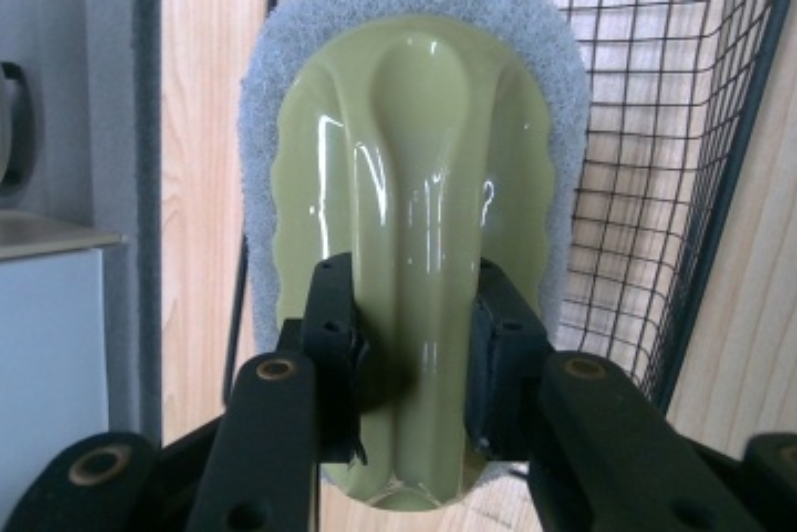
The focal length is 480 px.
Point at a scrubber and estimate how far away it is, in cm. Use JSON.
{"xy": [415, 100], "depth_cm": 7.9}
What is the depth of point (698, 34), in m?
0.191
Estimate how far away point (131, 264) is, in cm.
135.9
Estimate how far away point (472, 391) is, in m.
0.085
